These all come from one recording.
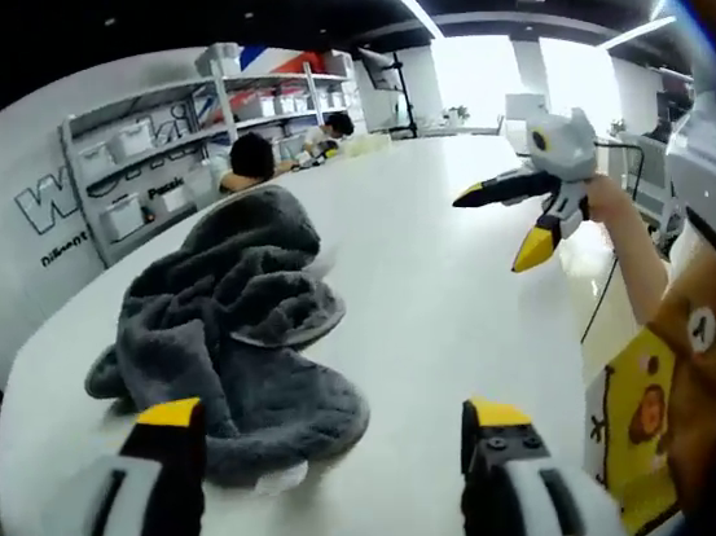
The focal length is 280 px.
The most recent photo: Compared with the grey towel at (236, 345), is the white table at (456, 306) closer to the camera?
No

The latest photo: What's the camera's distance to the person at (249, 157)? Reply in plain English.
1312 mm or so.

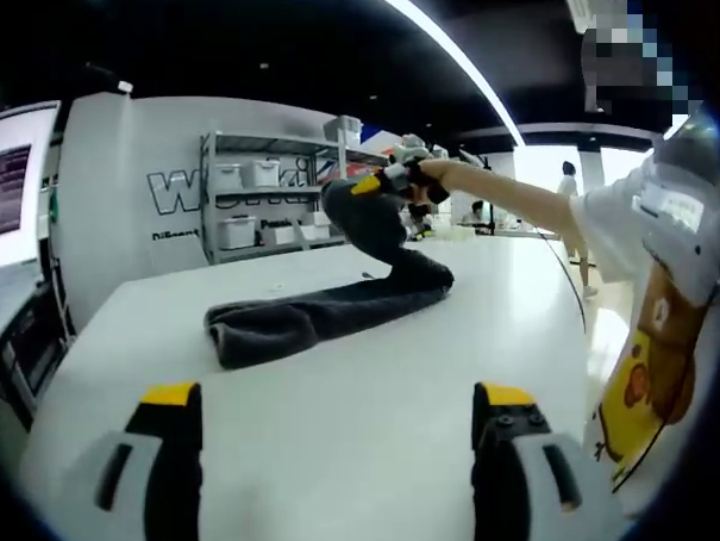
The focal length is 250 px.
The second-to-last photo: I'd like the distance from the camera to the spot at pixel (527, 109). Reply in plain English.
4107 mm.

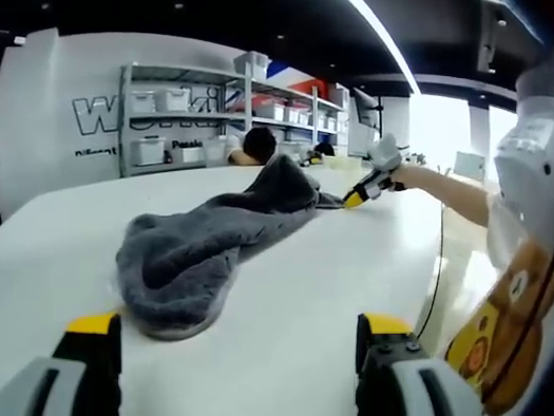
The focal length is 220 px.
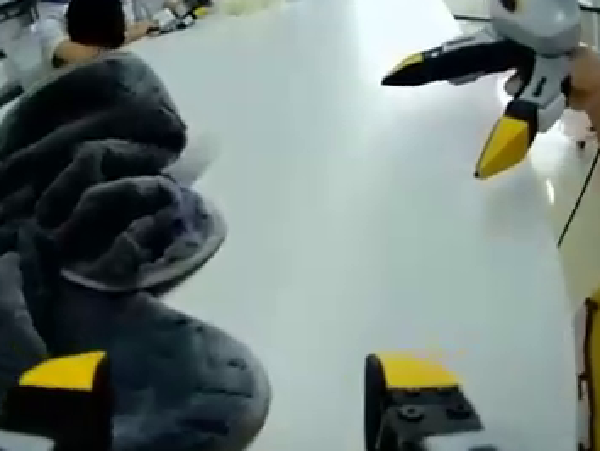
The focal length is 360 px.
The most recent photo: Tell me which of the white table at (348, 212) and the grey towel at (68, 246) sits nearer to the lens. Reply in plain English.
The grey towel.

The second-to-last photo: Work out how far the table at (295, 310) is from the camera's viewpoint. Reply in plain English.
That's 193 mm.

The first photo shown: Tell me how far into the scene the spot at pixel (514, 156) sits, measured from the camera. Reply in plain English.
Roughly 943 mm.

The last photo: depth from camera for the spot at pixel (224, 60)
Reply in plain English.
Its depth is about 677 mm.

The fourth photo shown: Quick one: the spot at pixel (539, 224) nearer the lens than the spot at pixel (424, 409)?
No

